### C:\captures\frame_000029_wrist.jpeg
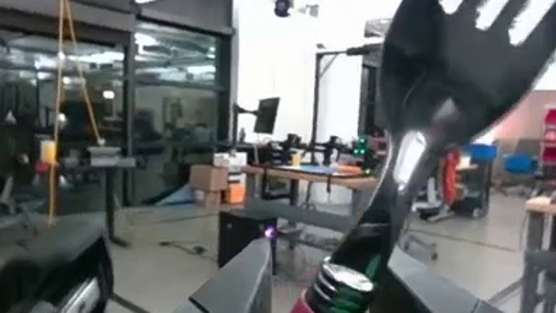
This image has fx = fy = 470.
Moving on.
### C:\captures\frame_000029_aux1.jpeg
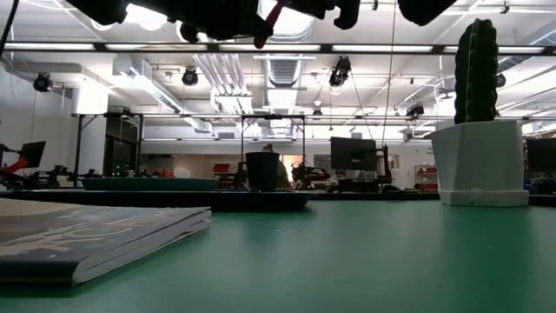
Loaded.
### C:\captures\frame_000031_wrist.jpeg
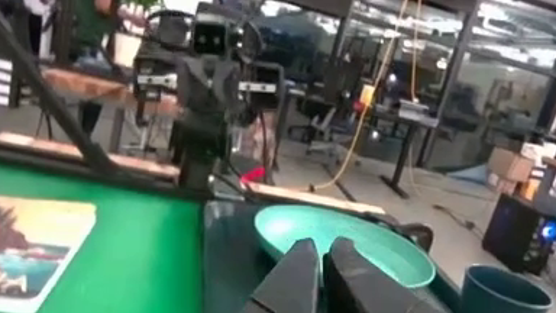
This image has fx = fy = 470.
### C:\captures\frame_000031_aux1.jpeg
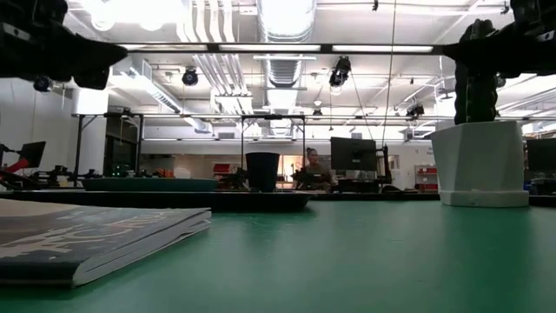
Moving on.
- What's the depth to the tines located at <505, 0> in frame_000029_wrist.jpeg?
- 0.3 ft.
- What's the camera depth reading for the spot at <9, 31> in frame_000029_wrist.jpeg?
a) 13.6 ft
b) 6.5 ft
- a)
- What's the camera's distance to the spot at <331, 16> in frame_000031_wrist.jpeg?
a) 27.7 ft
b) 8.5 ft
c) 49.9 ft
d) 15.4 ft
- d)
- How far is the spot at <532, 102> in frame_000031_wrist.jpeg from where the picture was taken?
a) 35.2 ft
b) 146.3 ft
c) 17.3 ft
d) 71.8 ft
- c)
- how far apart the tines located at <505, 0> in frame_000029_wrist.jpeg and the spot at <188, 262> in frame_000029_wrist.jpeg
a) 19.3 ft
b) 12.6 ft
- b)
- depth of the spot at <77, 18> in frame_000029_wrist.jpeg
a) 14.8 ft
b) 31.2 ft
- a)
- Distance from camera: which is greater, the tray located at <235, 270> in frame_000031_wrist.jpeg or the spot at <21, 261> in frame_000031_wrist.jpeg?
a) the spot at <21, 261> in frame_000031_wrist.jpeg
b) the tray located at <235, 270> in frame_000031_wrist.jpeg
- b)
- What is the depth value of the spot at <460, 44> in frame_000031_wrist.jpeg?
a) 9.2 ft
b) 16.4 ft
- b)
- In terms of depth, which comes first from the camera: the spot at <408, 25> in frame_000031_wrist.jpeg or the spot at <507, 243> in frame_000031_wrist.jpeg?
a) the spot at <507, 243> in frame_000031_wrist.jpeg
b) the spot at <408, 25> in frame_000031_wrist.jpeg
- a)
